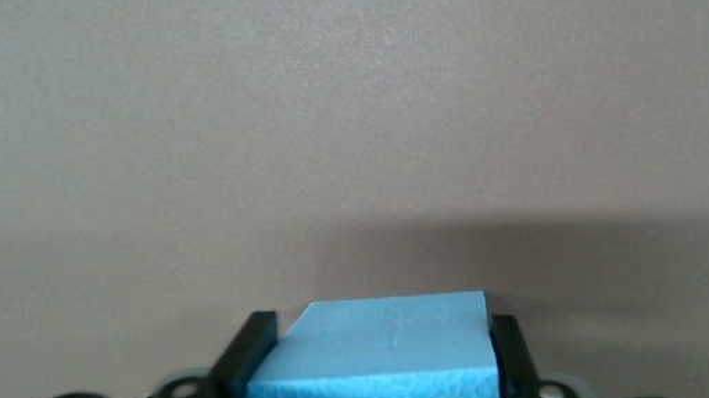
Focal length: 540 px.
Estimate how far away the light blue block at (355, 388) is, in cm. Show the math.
Actual size ≈ 5.7 cm
Opposite edges: (248, 394), (497, 381)
Size in pixels = √((497 − 248)² + (394 − 381)²) = 249 px
Distance from the camera = focal length × actual size / size in pixels = 540 × 5.7 / 249 = 12.4 cm
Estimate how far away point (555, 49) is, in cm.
17.4
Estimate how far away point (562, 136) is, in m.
0.17
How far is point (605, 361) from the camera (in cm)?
17.5
